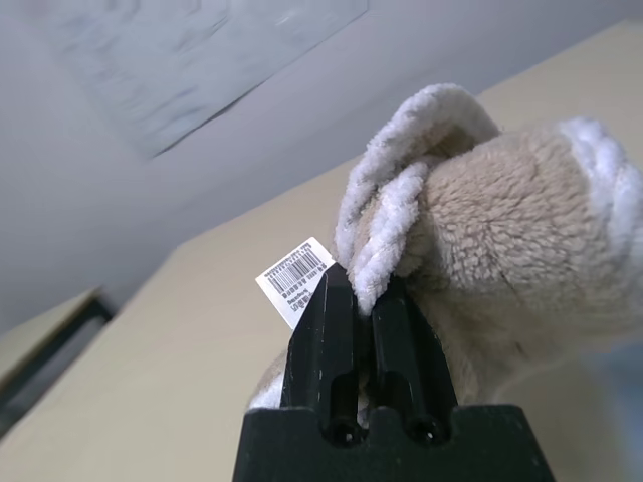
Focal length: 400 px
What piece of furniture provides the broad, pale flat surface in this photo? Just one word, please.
Table
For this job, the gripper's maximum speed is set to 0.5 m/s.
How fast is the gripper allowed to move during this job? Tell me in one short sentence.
The gripper may move at up to 0.5 m/s.
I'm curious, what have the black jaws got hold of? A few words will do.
A fuzzy beige cloth with white edging
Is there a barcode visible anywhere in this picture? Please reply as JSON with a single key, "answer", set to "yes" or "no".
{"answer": "yes"}
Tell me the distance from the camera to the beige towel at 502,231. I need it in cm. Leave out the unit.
10.8
